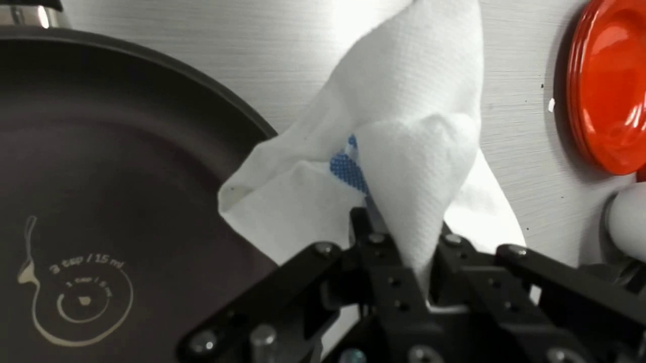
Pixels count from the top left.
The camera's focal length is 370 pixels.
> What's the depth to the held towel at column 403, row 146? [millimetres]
130 millimetres
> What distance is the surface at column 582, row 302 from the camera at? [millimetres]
102 millimetres
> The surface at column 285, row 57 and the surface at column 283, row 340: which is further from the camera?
the surface at column 285, row 57
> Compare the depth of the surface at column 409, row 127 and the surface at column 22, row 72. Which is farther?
the surface at column 22, row 72
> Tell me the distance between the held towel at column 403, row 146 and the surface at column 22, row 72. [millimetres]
216 millimetres
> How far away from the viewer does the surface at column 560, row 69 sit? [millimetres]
468 millimetres
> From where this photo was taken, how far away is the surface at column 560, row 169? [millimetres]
487 millimetres
